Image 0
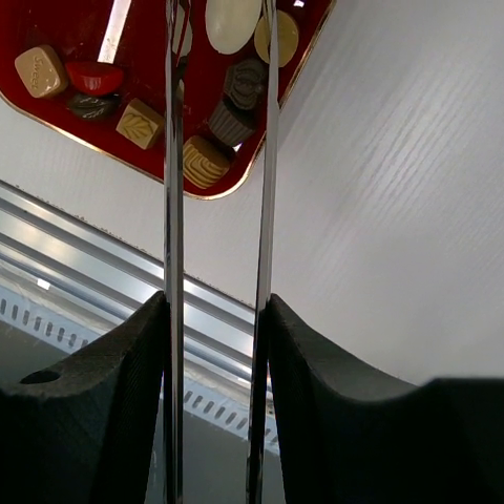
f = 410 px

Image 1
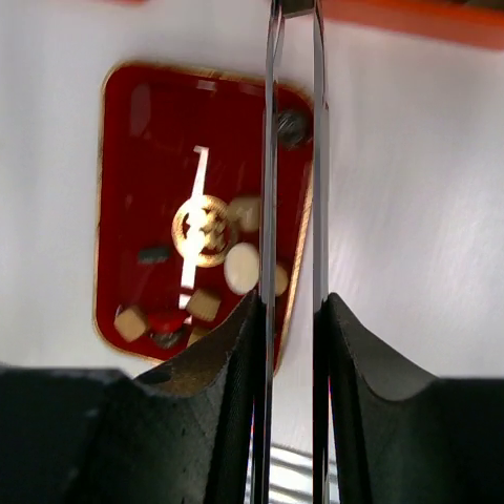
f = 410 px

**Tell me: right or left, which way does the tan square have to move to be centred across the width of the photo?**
right

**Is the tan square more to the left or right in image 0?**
left

